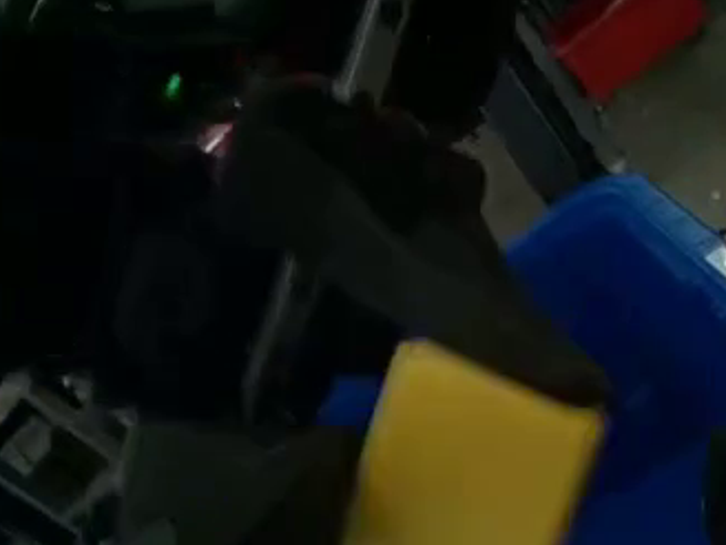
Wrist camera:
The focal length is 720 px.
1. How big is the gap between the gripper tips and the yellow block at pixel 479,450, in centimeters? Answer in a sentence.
Measured from the fingertips, the yellow block at pixel 479,450 is 0.9 centimeters away.
